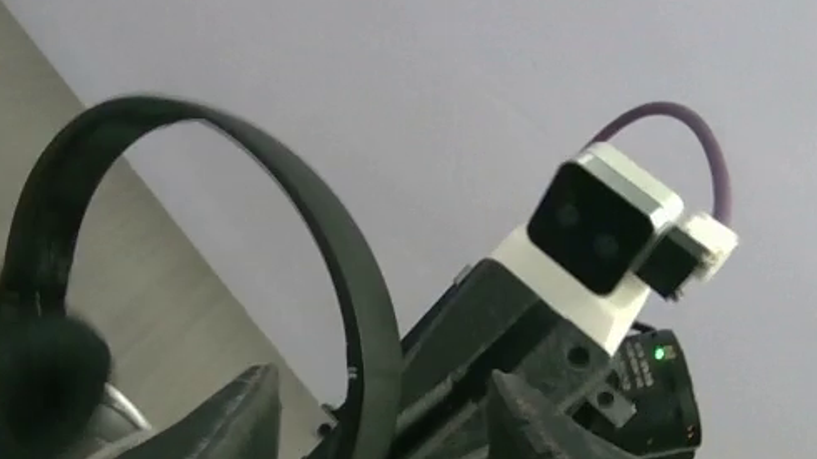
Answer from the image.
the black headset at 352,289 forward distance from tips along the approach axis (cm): 3
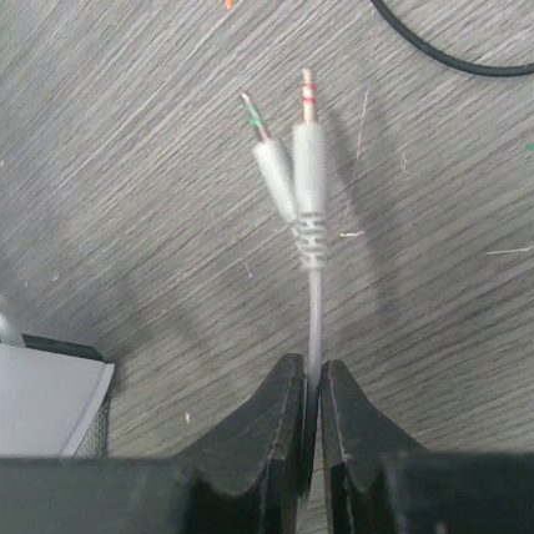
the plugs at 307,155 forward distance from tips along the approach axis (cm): 5
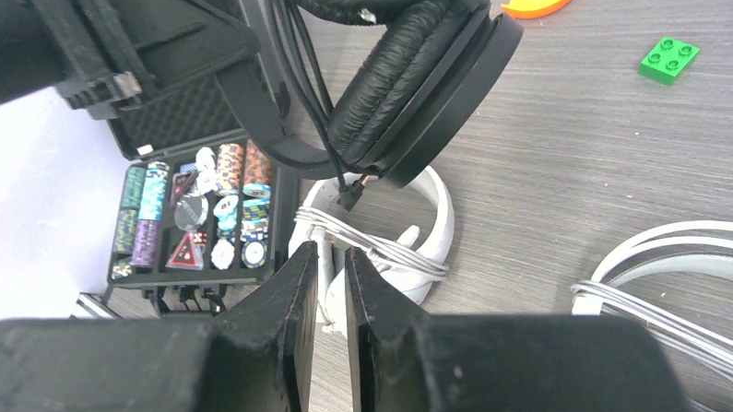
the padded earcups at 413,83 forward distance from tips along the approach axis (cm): 1
